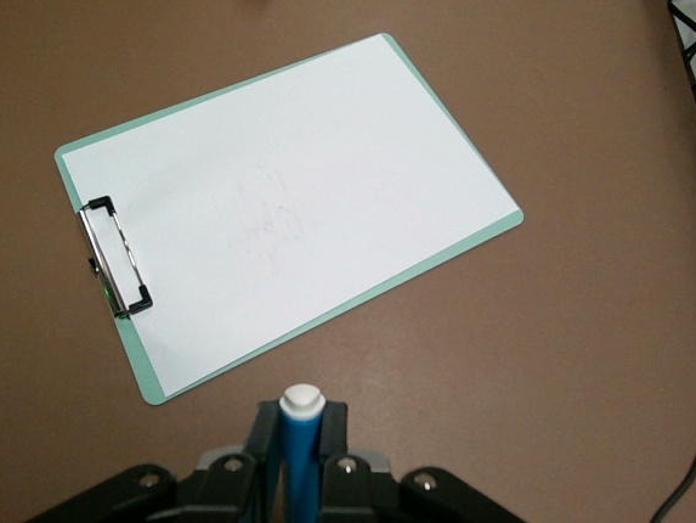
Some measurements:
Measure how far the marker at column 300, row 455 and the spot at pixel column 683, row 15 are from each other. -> About 22.3 inches, straight-line.
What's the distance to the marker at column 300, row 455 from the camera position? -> I'd say 6.1 inches.
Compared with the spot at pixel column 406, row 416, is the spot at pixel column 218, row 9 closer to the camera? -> No
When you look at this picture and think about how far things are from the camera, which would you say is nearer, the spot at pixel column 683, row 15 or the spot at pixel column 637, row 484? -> The spot at pixel column 637, row 484, I think.
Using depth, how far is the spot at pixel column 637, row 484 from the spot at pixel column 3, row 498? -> ~15.5 inches
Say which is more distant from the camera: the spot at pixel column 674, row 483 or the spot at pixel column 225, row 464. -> The spot at pixel column 674, row 483 is the farther one.
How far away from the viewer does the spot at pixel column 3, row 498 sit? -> 10.7 inches from the camera.
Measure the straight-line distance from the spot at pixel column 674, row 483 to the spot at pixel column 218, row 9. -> Just about 20.7 inches.
